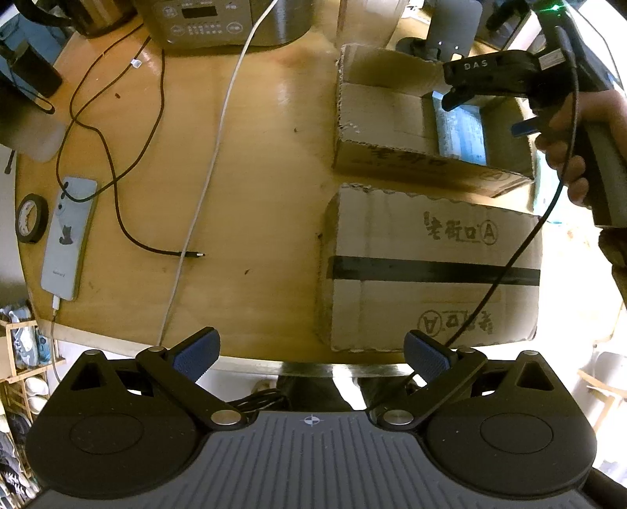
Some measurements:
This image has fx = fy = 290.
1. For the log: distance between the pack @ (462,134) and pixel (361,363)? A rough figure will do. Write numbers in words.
twenty-nine centimetres
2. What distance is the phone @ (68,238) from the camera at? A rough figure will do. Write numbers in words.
twenty-seven centimetres
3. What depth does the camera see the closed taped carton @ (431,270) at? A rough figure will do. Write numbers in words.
twenty-two centimetres
